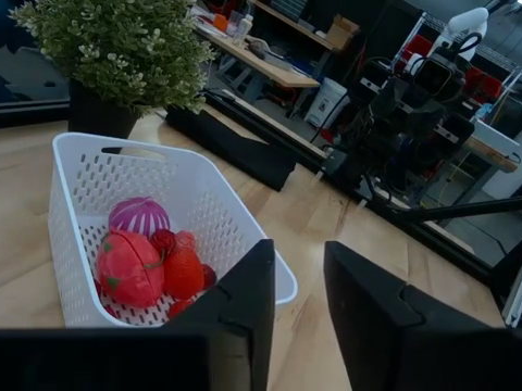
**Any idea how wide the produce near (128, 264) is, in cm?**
approximately 5 centimetres

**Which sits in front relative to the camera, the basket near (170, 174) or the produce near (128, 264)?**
the produce

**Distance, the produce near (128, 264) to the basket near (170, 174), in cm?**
approximately 12 centimetres

